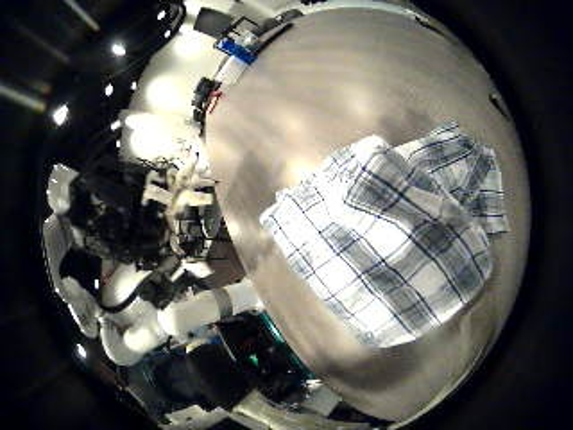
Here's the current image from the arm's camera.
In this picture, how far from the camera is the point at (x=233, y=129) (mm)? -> 463 millimetres
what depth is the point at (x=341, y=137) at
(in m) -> 0.195 metres
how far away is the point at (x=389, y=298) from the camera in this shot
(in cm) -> 9.1 centimetres
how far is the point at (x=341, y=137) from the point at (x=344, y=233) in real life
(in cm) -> 16.1 centimetres
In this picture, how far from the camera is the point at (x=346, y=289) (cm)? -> 11.5 centimetres
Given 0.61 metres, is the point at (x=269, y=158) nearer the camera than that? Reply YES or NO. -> YES
